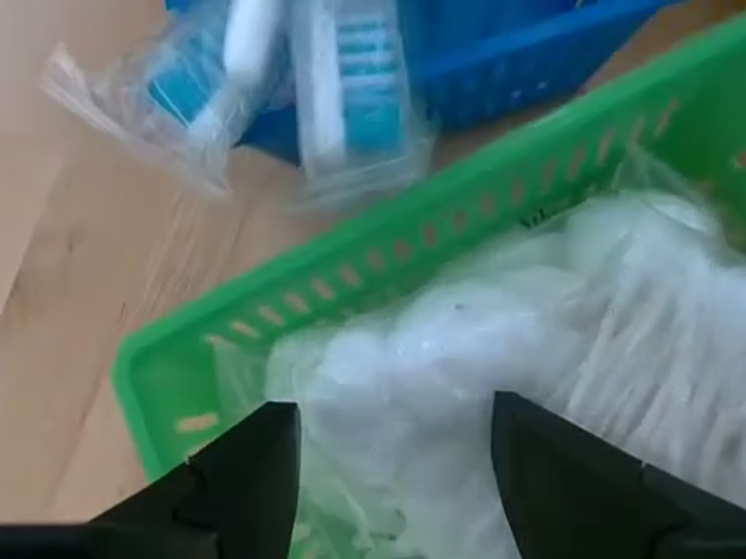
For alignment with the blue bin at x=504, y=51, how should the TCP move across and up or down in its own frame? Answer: 2.4 cm right and 6.7 cm up
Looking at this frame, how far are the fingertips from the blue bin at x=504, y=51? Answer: 7.9 cm
